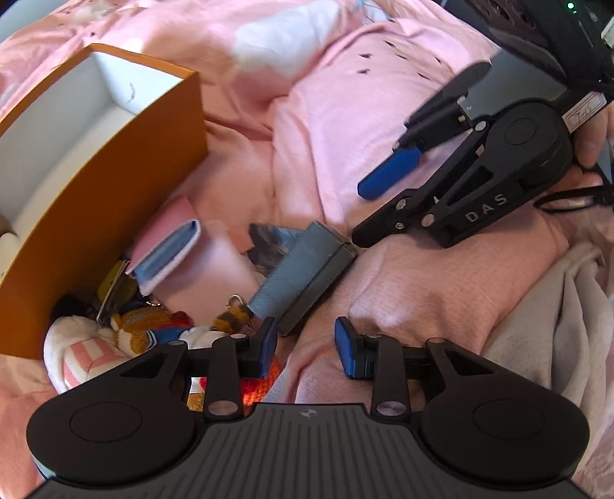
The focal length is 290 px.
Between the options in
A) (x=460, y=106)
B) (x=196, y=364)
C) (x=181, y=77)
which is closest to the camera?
(x=196, y=364)

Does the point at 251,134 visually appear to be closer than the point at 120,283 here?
No

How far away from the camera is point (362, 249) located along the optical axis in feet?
0.602

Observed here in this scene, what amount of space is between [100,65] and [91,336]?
0.339m

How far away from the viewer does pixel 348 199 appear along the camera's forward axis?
0.247 metres

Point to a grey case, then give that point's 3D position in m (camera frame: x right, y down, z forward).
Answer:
(307, 276), at (0.000, 0.013, 0.183)

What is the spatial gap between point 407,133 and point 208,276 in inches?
7.34

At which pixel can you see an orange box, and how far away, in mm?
(114, 184), 188 mm

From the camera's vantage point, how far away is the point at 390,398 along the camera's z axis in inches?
2.53

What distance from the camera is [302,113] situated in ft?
0.937

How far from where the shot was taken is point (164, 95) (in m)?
0.180

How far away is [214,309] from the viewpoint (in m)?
0.221

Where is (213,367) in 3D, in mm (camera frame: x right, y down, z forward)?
(-28, 33, 78)

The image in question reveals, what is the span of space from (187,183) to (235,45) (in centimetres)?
17.9

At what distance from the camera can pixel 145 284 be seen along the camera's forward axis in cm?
19.8

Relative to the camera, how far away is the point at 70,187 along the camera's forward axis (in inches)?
5.64

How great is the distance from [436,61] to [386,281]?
1.035 ft

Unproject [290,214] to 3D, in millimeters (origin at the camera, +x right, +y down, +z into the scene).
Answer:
(-17, -41, 277)

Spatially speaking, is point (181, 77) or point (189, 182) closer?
point (181, 77)
